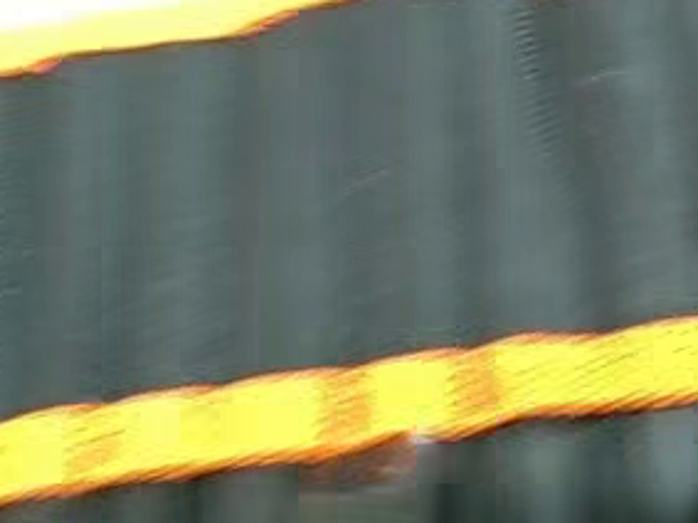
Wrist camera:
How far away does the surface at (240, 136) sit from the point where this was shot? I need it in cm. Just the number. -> 14.8
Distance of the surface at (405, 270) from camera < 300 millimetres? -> yes
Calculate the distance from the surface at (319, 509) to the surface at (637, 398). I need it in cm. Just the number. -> 5.1
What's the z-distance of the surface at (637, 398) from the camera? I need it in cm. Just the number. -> 11.1
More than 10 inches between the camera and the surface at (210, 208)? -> no
